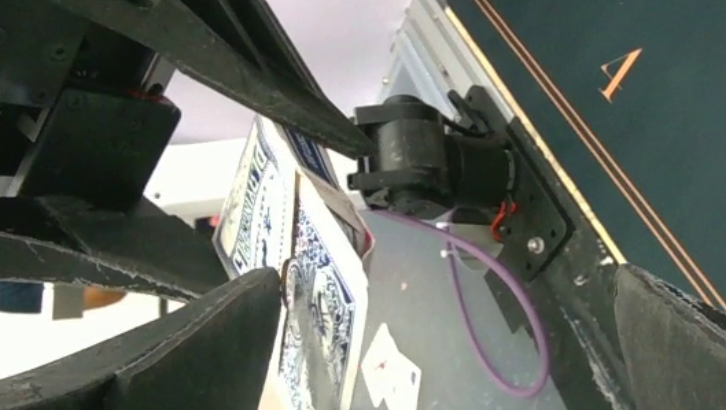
Operator: I wonder if the surface at (426, 115) is further away from the camera than the surface at (659, 207). Yes or no?
Robot: yes
Operator: What is the depth value of the surface at (523, 361)? Spell it out.
Robot: four hundred ninety-five millimetres
Operator: Tell me which of the surface at (59, 61) and the surface at (426, 0) sits nearer to the lens.
Robot: the surface at (59, 61)
Operator: Tell me the distance from the viewpoint to the surface at (339, 139). Spell it out.
Robot: one hundred ninety-four millimetres
